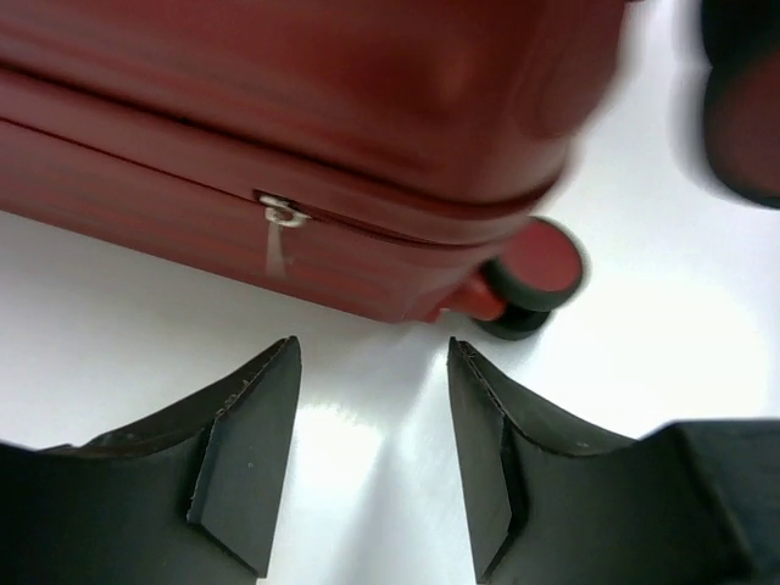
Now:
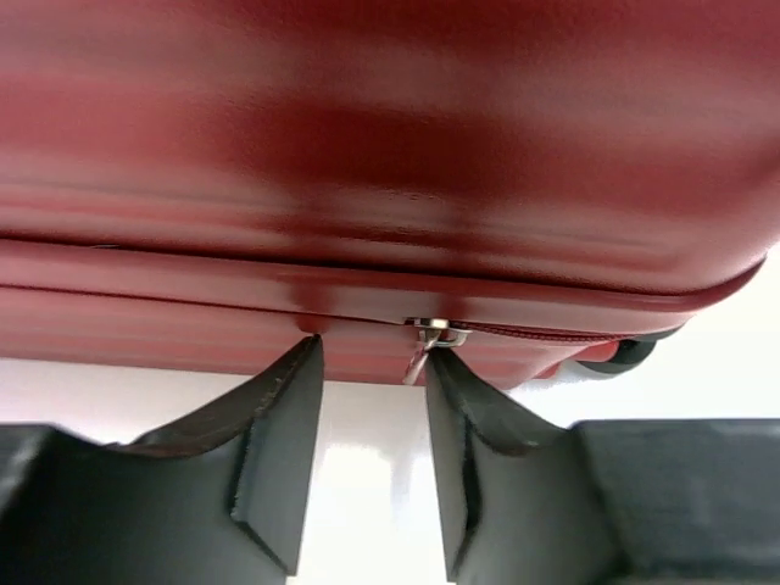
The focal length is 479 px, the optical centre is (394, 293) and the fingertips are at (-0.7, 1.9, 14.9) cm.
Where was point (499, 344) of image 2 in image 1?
[357, 255]
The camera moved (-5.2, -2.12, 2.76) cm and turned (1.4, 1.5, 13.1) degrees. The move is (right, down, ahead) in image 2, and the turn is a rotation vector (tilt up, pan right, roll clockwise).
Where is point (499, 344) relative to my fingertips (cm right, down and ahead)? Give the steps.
Match in image 1: (357, 255)
Lens distortion: small
Corrected for the turn = (357, 255) rotated by (-1.4, -1.5, -13.1) degrees = (338, 277)
Disparity in x = 338 − 499 = -161 px
Pixels from centre = 338 − 394 = -56 px
Depth = (focal length × move right − pixels from centre × move ahead) ÷ disparity = (479 × (-5.2) − (-56) × 2.76) ÷ (-161) = (-2490.8 − (-154.56)) ÷ (-161) = -2336.24 ÷ (-161) = 14.5 cm
Right of the camera = (x − centre x) × depth ÷ focal length = (499 − 394) × 14.5 ÷ 479 = 3.2 cm
Down from the camera = (y − centre y) × depth ÷ focal length = (344 − 293) × 14.5 ÷ 479 = 1.5 cm
From the fingertips = (right, down, depth) − fingertips = (3.2, 1.5, 14.5) − (-0.7, 1.9, 14.9) = (3.9, -0.4, -0.4) cm
Is that point where the fingertips would close? maybe
